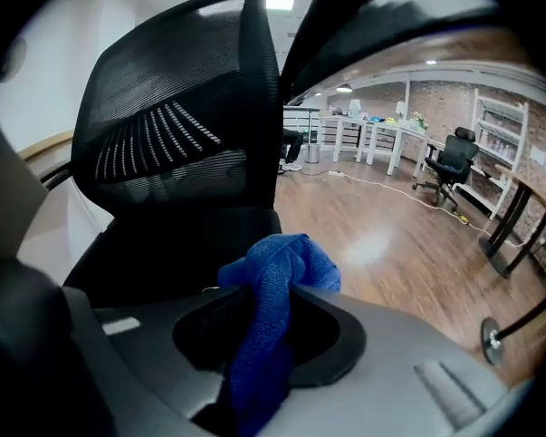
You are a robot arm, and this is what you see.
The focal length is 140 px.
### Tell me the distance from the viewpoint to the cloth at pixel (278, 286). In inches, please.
3.4 in

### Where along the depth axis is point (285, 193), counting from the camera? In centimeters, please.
134.2 cm

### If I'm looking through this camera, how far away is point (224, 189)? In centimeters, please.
21.6 cm

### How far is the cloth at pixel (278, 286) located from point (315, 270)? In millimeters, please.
40 mm

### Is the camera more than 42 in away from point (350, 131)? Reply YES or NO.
YES

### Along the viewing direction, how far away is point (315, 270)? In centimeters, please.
10.9 cm

